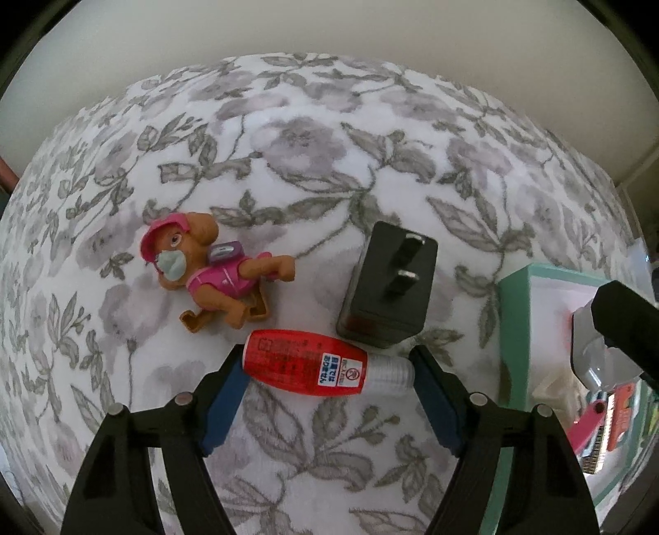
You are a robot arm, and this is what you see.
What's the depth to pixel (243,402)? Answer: Somewhere near 0.113 m.
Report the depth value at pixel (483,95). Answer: Approximately 0.211 m.
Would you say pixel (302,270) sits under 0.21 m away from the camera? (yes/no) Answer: Yes.
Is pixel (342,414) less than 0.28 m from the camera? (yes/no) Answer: Yes.
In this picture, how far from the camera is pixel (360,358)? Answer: 0.101 m or so.
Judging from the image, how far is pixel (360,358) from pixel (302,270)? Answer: Around 0.057 m.
